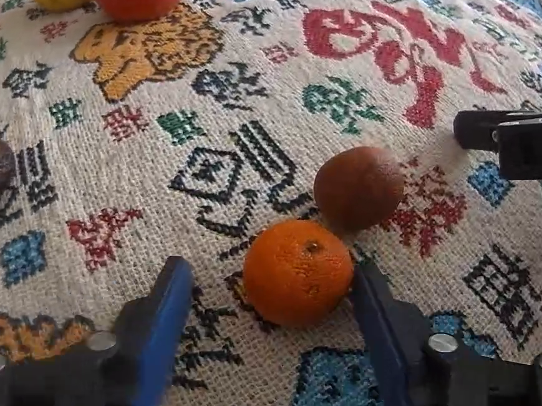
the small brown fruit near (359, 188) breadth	31 mm
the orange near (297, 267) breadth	30 mm
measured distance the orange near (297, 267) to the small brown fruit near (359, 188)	36 mm
